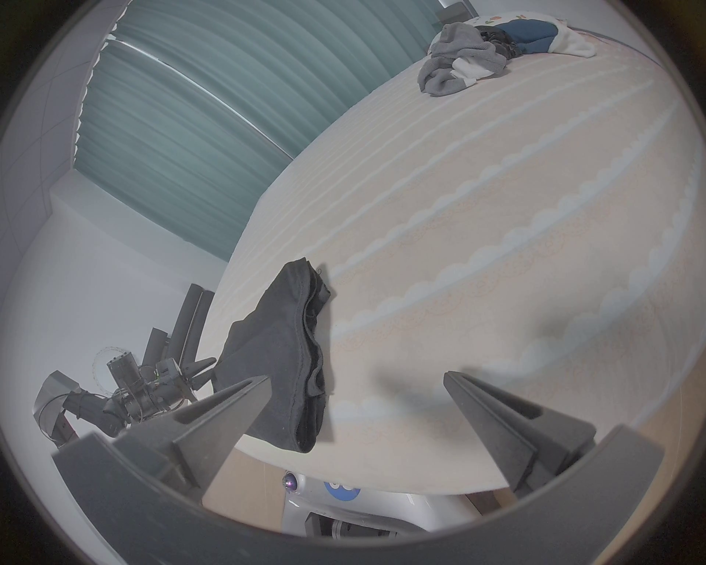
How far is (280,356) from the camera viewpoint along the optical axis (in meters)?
0.189

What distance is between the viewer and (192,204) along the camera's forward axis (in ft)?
5.020

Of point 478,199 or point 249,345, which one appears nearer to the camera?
point 478,199

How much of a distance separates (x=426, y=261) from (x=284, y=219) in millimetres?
448

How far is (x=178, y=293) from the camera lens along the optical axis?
180.3 centimetres

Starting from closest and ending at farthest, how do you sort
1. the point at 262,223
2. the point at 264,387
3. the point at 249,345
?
1. the point at 264,387
2. the point at 249,345
3. the point at 262,223

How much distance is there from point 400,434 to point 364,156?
424mm

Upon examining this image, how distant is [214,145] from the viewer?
114.1cm

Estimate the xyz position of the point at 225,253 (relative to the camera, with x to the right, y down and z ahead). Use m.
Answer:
(-1.656, -0.376, 2.175)

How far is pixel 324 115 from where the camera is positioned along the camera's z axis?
1.119 m

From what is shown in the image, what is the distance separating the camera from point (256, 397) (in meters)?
0.077

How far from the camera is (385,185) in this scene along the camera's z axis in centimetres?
24.3

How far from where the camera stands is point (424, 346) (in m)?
0.123

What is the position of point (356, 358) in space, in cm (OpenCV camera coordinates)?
(0.3, 6.4, 15.4)

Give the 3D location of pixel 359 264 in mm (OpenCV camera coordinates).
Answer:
(7, -20, 205)

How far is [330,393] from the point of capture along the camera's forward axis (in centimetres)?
15.2

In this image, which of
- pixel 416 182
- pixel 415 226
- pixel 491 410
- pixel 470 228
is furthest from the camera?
pixel 416 182

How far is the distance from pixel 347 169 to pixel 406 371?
39.2 cm

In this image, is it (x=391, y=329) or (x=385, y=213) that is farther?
(x=385, y=213)

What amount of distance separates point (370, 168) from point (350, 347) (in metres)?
0.290

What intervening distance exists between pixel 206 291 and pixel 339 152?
2.300 metres

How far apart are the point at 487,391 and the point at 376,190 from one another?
0.260 m
